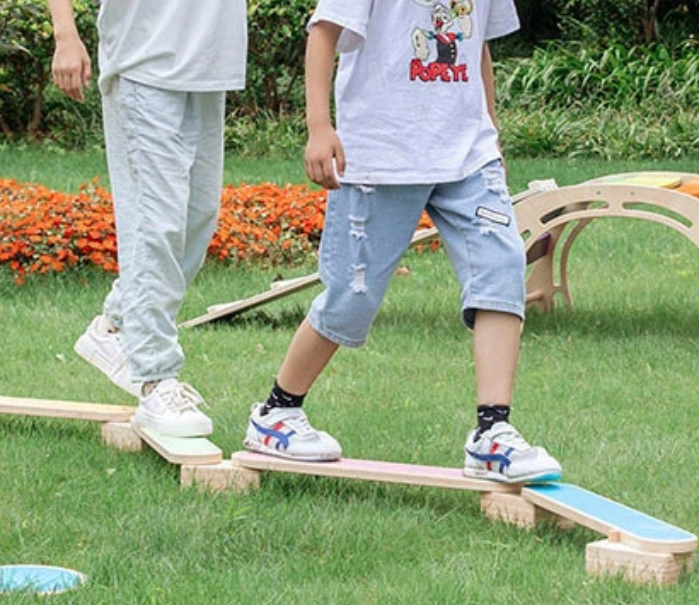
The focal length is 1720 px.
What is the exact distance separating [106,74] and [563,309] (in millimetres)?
3201

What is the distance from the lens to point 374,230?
416 cm

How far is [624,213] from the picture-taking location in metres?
6.74

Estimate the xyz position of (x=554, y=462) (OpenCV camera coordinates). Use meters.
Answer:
(0.47, 0.37, 3.98)

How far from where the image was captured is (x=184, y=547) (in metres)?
3.77

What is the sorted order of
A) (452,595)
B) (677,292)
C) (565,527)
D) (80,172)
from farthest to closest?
(80,172), (677,292), (565,527), (452,595)

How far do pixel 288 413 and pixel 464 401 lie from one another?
1.22m

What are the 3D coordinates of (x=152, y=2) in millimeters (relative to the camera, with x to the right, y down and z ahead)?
(-532, -810, 4601)

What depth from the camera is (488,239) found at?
13.4ft

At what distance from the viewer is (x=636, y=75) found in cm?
1472

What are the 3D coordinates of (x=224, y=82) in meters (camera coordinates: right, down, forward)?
(-0.34, -0.60, 4.63)

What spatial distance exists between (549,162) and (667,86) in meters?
2.22

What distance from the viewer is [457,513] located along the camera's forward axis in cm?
413

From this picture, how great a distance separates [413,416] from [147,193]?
1.13 m

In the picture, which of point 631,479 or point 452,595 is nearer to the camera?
point 452,595

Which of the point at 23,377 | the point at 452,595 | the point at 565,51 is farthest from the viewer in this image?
the point at 565,51

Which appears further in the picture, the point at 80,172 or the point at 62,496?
the point at 80,172

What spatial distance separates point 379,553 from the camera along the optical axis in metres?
3.75

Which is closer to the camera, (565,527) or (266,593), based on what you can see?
(266,593)

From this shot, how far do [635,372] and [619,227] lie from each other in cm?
395

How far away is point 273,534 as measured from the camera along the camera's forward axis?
3.88m

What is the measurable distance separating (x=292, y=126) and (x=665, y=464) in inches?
412

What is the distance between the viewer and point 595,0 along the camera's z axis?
1679 centimetres
